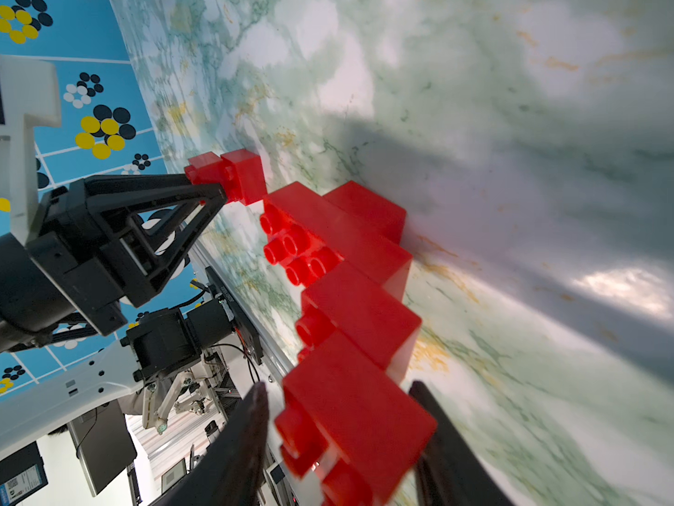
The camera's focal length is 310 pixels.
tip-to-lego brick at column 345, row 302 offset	4 mm right / 28 mm up / 8 mm forward
